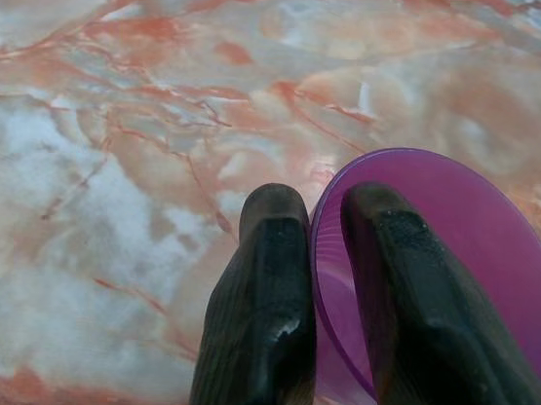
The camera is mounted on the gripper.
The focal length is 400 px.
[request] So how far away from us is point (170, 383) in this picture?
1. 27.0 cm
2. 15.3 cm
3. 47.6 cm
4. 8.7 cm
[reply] 2
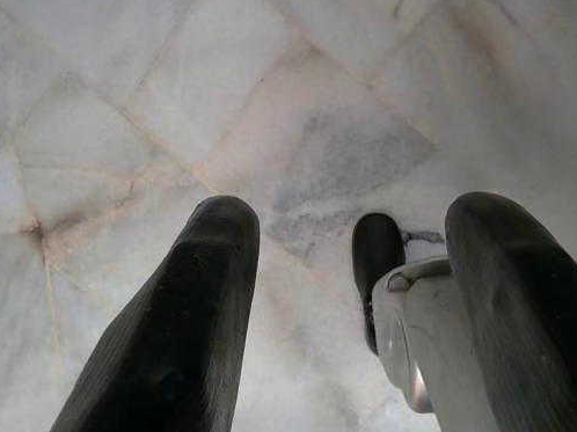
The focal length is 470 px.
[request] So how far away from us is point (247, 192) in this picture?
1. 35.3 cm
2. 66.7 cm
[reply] 2
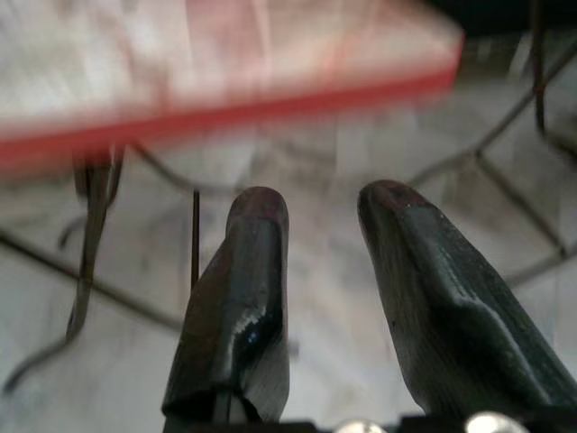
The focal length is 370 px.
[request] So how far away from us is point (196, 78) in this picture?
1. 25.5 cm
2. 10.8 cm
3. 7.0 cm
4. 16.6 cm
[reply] 4
